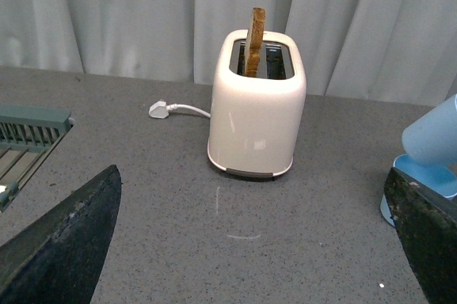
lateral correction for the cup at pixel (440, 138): right
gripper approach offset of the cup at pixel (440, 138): 22.7 centimeters
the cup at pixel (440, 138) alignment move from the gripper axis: right: 24.7 centimeters, down: 13.7 centimeters
